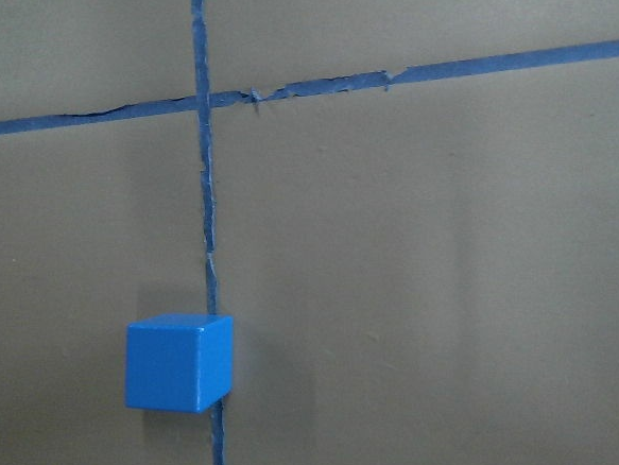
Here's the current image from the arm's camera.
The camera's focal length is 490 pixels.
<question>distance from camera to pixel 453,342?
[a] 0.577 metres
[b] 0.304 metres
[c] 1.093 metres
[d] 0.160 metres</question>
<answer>[b] 0.304 metres</answer>
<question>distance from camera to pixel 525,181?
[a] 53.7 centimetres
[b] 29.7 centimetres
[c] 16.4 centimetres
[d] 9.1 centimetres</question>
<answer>[b] 29.7 centimetres</answer>
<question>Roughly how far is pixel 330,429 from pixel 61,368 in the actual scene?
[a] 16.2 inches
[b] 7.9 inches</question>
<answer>[b] 7.9 inches</answer>
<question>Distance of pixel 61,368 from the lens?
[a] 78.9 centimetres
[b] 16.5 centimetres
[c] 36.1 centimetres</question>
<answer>[c] 36.1 centimetres</answer>
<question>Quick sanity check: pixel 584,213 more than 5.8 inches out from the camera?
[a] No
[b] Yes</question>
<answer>[b] Yes</answer>
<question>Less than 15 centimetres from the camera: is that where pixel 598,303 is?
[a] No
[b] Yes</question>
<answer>[a] No</answer>
